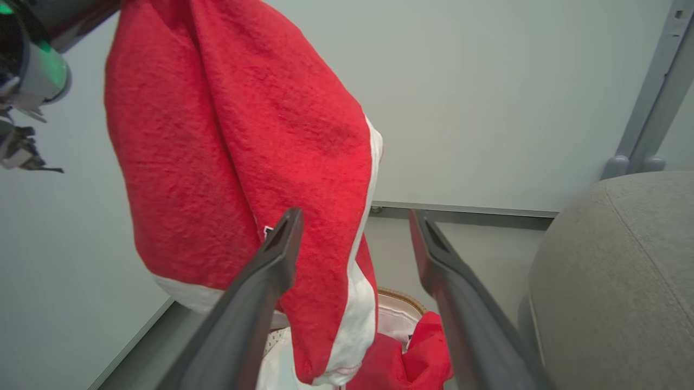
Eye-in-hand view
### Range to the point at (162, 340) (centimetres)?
Approx. 59.7 cm

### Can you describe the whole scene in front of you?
A red cloth with white edging hangs in front of me, held up by something at the upper left, and my two dark gripper fingers reach in from below. Beneath it is a round container with more red and white fabric in and around it. Pale walls stand behind, and a rounded grey piece of upholstered furniture is on the right.

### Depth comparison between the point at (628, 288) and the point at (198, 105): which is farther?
The point at (628, 288)

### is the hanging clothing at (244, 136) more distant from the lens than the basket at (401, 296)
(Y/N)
N

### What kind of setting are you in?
Indoors, beside plain pale walls

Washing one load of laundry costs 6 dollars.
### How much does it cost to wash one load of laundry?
6 dollars

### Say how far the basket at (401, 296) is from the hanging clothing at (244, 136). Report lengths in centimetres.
Approx. 38.2 cm

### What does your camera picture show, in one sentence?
It shows a red and white cloth hanging above a round container of fabric, with my gripper fingers in the foreground and a grey upholstered piece of furniture to the right.

